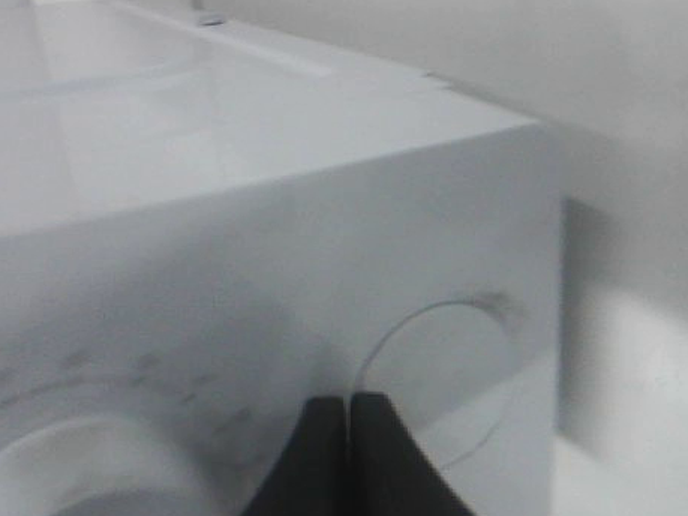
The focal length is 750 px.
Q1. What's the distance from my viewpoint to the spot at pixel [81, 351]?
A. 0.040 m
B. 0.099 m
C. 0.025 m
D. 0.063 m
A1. B

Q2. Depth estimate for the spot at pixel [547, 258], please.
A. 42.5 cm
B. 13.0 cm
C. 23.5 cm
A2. B

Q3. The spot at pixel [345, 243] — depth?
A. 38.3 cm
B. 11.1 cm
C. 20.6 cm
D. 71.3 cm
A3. B

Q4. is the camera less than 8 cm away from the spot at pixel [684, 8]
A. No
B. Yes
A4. A

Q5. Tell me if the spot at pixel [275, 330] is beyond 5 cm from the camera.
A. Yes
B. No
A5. A

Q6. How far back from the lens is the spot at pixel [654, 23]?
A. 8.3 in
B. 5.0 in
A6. B

